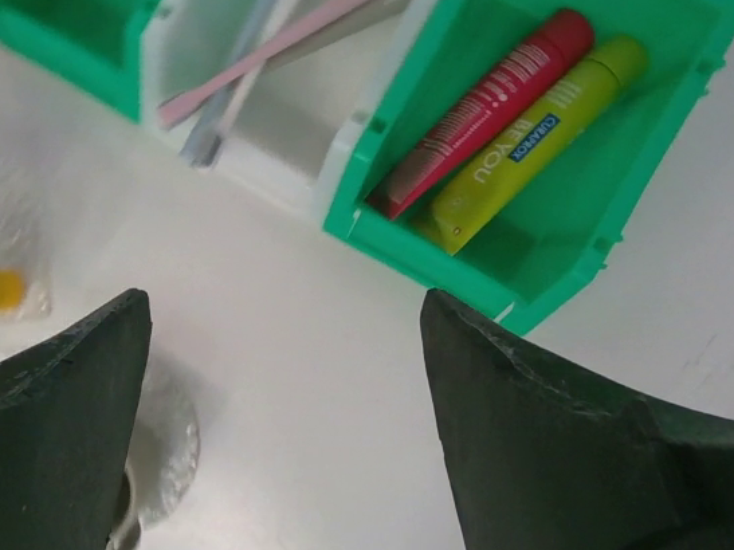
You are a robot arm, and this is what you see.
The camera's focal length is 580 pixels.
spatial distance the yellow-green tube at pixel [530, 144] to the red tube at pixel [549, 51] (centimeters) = 5.1
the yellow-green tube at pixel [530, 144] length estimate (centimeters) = 14.6
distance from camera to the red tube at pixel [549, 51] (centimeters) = 30.2
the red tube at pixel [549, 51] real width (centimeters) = 2.6
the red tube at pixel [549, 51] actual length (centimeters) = 14.6
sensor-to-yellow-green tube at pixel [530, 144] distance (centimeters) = 29.8
